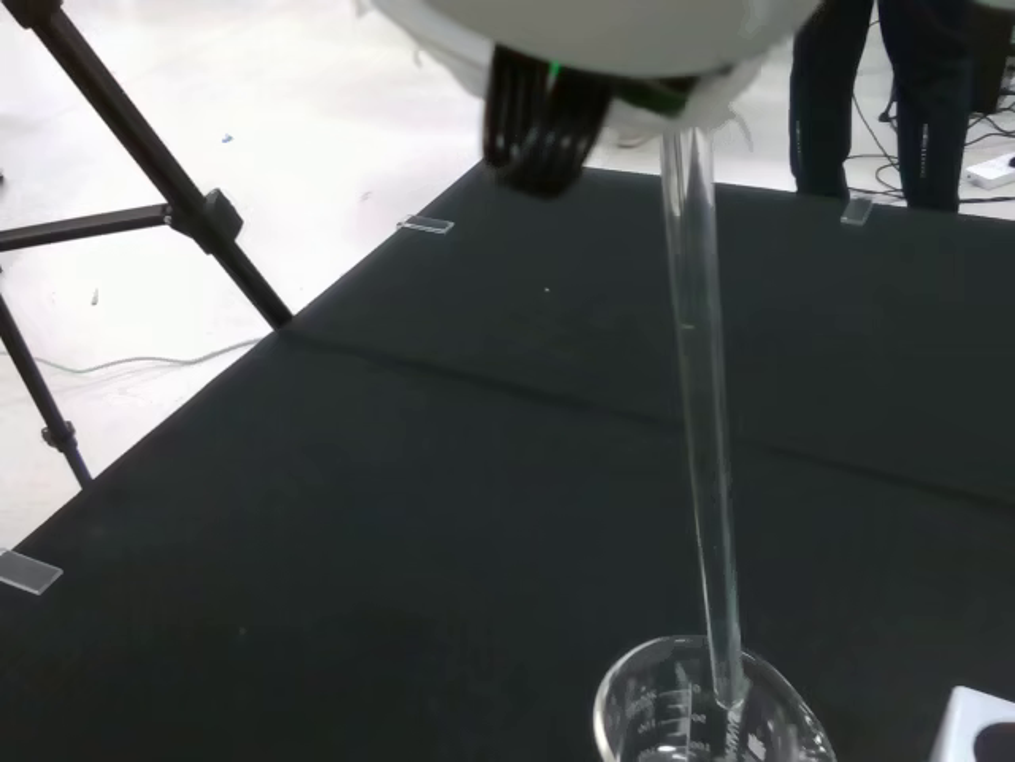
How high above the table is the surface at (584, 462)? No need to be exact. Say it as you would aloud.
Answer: Zero millimetres.
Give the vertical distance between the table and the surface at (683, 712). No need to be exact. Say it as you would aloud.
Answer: Sixty-one millimetres.
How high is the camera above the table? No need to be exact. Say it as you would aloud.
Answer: Three hundred seventy-one millimetres.
